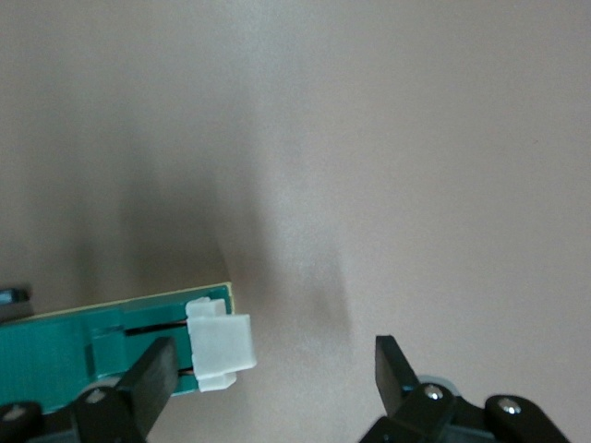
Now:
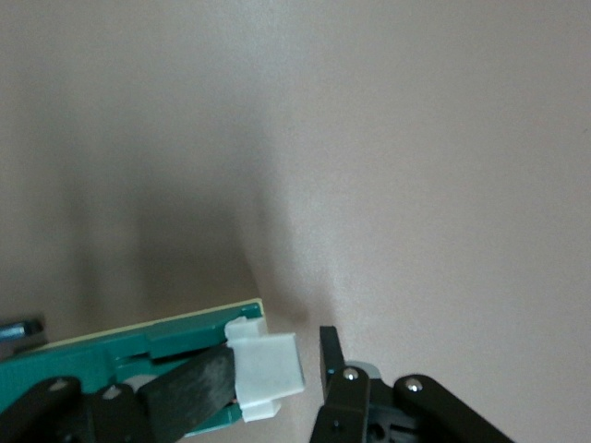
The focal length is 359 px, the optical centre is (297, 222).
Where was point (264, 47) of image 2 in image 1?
[244, 50]
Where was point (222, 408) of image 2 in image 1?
[185, 374]
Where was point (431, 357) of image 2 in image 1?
hidden
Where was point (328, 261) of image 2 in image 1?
[295, 251]
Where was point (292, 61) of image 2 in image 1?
[270, 64]
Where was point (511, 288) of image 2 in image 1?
[463, 282]
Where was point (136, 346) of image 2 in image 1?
[112, 319]
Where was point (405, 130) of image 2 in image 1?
[373, 133]
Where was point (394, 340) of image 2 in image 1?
[353, 325]
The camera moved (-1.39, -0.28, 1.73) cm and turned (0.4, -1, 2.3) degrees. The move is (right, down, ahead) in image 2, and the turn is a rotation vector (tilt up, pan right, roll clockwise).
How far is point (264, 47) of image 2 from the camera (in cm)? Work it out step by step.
In image 1: (244, 50)
Lens distortion: small
Without the rotation = (244, 50) rotated by (-0.4, 1, -2.3) degrees = (244, 56)
Parallax in x = 244 - 264 = -20 px
Pixels from centre = 244 - 297 = -53 px
Depth = (focal length * move right - pixels from centre * move ahead) / parallax = (359 * (-1.39) - (-53) * 1.73) / (-20) = (-499.01 - (-91.69)) / (-20) = -407.32 / (-20) = 20.4 cm
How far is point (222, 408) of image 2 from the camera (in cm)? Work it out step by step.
In image 1: (185, 374)
Lens distortion: small
Without the rotation = (185, 374) rotated by (-0.4, 1, -2.3) degrees = (198, 380)
Parallax in y = 380 - 408 = -28 px
Pixels from centre = 380 - 222 = 158 px
Depth = (focal length * move down - pixels from centre * move ahead) / parallax = (359 * (-0.28) - 158 * 1.73) / (-28) = (-100.52 - 273.34) / (-28) = -373.86 / (-28) = 13.4 cm
